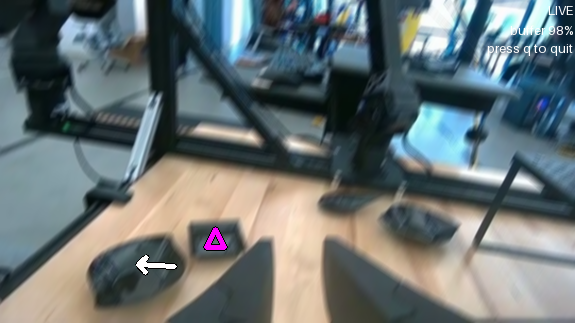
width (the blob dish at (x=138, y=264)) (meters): 0.088
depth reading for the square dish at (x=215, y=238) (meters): 0.409
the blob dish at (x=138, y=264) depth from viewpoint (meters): 0.338
